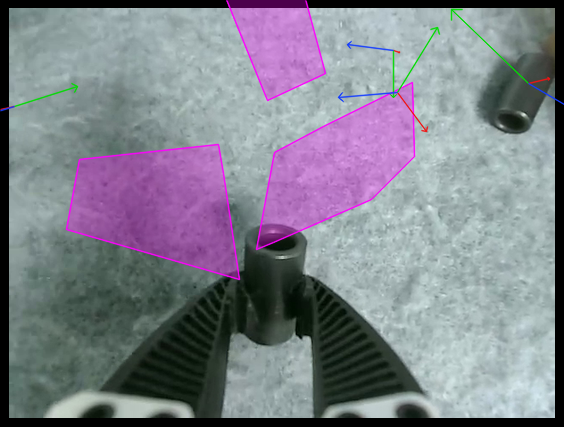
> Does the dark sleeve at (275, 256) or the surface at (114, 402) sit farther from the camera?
the dark sleeve at (275, 256)
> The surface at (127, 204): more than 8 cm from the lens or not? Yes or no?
yes
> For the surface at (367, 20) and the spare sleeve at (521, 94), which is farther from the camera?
the surface at (367, 20)
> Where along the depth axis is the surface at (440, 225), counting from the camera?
16.8 cm
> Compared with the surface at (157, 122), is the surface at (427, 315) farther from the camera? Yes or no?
no
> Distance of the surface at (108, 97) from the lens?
19.4 cm
